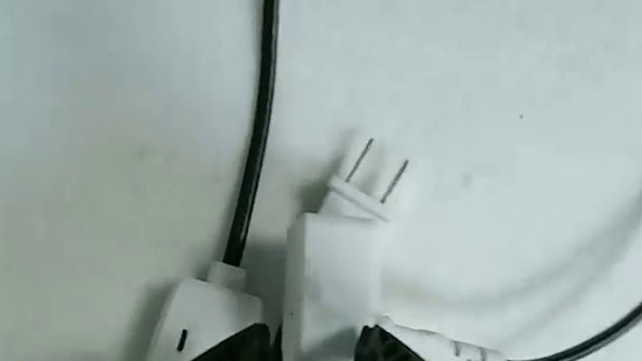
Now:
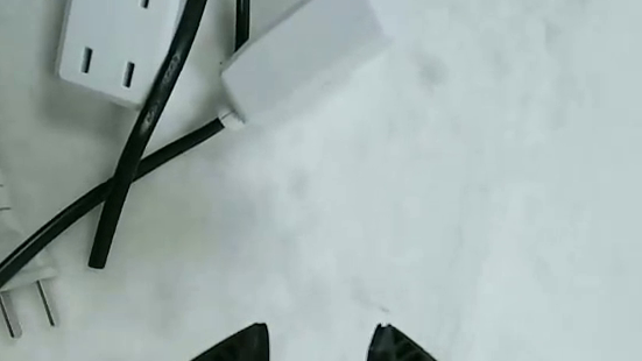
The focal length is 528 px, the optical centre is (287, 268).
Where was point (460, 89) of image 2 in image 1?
out of view
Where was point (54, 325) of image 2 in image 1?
out of view
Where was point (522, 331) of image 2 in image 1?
out of view
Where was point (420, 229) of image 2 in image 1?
out of view
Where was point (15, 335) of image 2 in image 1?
out of view
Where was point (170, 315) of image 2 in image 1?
out of view
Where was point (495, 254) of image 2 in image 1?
out of view
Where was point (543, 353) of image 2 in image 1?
out of view
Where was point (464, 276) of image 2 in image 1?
out of view
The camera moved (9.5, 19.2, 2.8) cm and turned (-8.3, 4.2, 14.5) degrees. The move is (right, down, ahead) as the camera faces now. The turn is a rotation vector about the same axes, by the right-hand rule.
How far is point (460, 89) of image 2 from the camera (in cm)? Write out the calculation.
Same point in image 1: out of view, so can't triangulate
Depth: about 17.7 cm
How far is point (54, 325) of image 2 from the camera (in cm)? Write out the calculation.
Same point in image 1: out of view, so can't triangulate
Depth: about 17.7 cm
